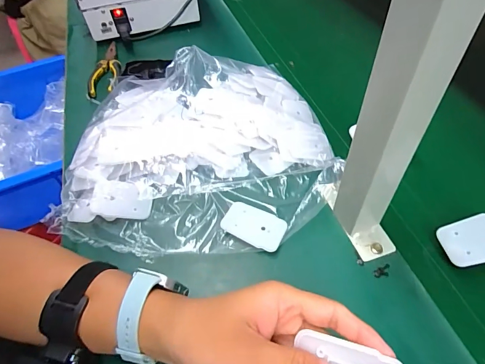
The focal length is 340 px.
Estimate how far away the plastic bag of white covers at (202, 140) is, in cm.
44.5
